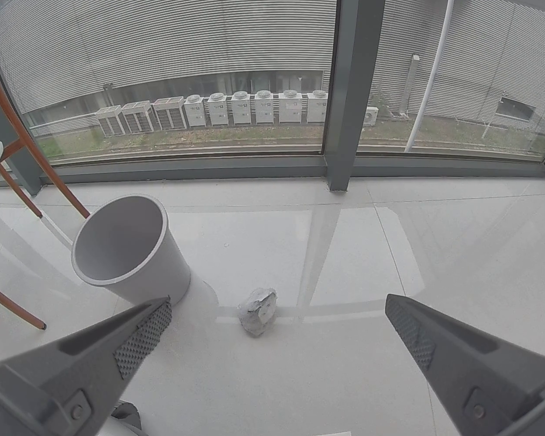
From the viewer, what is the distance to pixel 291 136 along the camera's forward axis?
0.846 metres

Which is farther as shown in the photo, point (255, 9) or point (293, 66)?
point (293, 66)

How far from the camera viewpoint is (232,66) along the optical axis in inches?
24.63

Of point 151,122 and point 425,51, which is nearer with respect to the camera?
point 425,51

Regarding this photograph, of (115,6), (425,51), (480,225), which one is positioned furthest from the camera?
(480,225)

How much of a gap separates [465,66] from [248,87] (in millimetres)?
821

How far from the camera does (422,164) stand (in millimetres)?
833

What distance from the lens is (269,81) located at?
0.671 metres

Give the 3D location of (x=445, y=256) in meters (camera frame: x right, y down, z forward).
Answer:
(0.546, 0.136, 0.614)

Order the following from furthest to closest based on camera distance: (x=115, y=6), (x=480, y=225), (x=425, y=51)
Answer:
(x=480, y=225), (x=425, y=51), (x=115, y=6)

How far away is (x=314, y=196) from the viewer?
796 millimetres

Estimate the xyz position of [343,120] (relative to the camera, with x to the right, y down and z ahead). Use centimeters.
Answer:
(20.4, -27.3, 58.9)

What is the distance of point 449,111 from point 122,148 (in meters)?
1.420

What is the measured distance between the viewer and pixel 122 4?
0.425 metres

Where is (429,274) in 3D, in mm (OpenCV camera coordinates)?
(463, 178, 585)

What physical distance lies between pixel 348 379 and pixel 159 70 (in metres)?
1.035

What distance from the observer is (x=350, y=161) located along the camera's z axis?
0.702 meters

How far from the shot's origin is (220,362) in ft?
1.580

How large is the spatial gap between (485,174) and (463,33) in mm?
687

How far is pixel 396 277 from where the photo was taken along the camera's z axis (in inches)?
23.29

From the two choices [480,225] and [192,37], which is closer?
[192,37]

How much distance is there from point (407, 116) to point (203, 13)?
2.648 feet

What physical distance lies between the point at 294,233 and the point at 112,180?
32.59 inches
